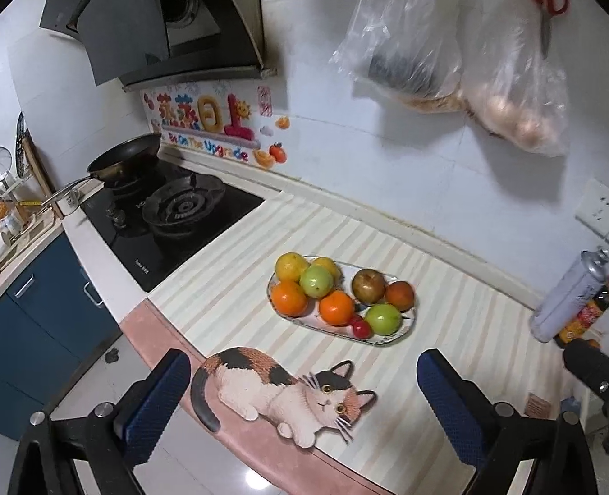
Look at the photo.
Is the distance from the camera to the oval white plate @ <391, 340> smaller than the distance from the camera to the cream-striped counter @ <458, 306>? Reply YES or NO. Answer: YES.
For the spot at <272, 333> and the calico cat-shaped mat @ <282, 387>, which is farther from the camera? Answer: spot at <272, 333>
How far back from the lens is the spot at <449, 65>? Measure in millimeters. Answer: 299
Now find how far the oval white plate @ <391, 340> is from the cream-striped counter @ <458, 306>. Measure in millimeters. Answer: 189
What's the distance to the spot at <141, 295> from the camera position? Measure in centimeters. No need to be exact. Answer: 53
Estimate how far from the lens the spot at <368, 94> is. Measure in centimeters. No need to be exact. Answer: 47
